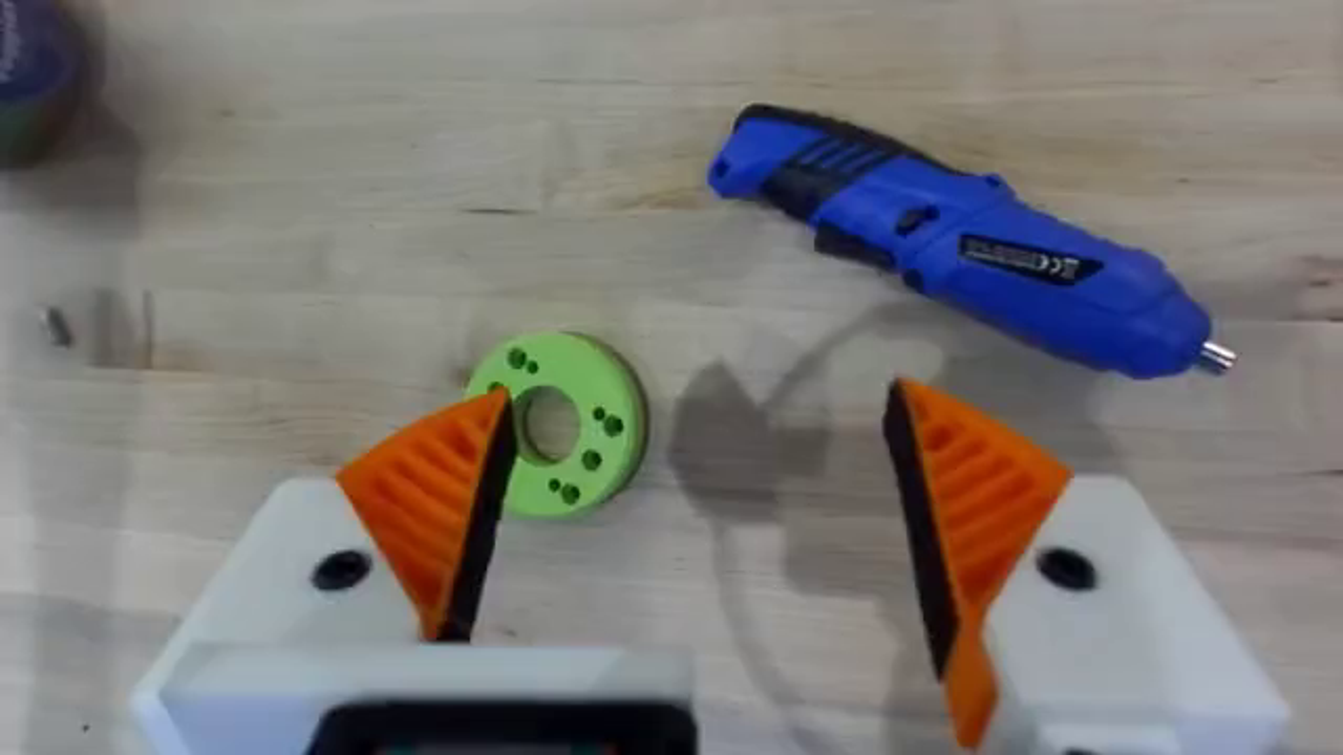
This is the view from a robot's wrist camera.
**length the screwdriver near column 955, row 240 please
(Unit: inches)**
About 8.8 in.

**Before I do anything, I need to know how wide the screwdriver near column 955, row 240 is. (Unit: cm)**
Looks like 5.0 cm.

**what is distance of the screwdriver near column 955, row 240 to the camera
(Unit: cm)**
It's roughly 29.2 cm from the lens.

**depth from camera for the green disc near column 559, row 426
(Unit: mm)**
Looks like 379 mm.

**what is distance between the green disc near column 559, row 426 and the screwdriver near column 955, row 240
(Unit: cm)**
roughly 20.2 cm

